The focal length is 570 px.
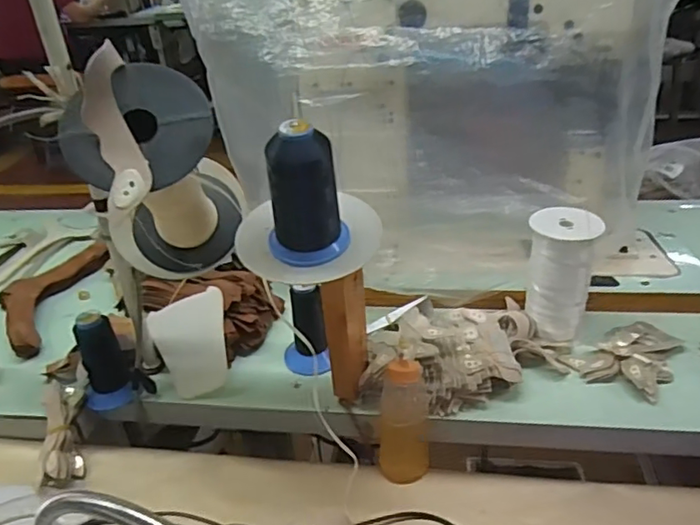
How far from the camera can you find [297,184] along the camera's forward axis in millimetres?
447

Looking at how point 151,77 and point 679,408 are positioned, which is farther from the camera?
point 679,408

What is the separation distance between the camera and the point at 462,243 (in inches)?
33.48

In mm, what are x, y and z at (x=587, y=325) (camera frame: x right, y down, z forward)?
(294, 78, 706)

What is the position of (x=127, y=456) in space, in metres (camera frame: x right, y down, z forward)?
(-0.254, 0.221, 0.649)

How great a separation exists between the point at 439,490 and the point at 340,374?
15.5 centimetres

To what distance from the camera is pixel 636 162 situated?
2.565 feet

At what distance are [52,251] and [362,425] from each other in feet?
2.142

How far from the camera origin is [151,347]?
2.246 feet

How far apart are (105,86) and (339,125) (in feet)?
1.305

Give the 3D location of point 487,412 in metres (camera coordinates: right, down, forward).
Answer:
(0.150, 0.164, 0.620)

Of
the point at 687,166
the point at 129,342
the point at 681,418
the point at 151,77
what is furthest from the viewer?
the point at 687,166

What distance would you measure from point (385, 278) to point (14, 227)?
2.480 feet

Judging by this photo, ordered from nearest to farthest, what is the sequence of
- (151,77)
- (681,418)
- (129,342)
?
(151,77) < (681,418) < (129,342)

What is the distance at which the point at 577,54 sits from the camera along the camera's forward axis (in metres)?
0.696

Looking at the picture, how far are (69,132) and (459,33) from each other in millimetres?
475

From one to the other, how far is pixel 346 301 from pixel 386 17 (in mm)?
364

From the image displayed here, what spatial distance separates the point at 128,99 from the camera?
38.5 cm

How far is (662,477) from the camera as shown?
124.4cm

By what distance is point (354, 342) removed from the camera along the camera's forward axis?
604mm

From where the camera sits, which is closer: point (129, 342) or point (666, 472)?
point (129, 342)

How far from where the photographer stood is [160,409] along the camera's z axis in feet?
2.231

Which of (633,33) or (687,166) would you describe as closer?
(633,33)
